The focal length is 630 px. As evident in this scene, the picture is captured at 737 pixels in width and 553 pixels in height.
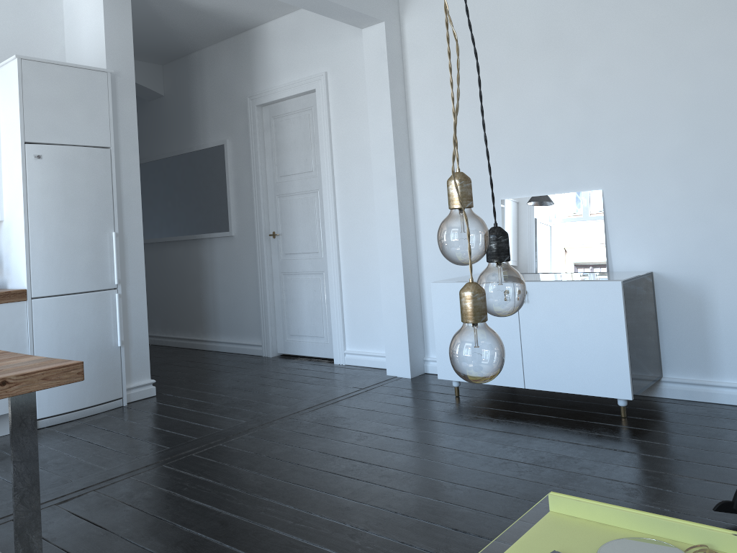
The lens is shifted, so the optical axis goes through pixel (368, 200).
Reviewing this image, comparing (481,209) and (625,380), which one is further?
(481,209)

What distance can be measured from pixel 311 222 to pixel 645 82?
2.99 metres

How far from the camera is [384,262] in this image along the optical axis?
477 cm

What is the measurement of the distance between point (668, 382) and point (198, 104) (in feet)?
16.4

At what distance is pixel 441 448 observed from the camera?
310cm

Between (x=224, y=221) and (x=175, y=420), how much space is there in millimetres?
2624

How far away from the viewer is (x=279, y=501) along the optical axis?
2605 millimetres

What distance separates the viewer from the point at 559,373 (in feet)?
11.5

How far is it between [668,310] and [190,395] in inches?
128

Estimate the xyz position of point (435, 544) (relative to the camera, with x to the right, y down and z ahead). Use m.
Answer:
(0.23, 1.17, 2.15)

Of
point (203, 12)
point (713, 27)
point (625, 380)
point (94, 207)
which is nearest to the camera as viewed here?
point (625, 380)

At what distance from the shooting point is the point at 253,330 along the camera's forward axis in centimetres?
605

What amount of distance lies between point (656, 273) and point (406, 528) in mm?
2242

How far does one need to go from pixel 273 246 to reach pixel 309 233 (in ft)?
1.66

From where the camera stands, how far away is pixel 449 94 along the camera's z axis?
4.63 m

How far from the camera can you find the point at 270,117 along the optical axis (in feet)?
19.5

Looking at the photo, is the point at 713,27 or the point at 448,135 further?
the point at 448,135

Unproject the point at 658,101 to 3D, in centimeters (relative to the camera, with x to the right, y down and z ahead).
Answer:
(170, -58, 370)

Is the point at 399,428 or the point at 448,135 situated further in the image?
the point at 448,135

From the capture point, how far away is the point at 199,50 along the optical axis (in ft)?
21.6

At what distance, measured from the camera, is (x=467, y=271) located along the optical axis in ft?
14.9

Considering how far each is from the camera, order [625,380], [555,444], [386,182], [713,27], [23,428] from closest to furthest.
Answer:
1. [23,428]
2. [555,444]
3. [625,380]
4. [713,27]
5. [386,182]

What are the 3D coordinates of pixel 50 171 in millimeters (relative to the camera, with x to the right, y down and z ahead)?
(-2077, -191, 4142)
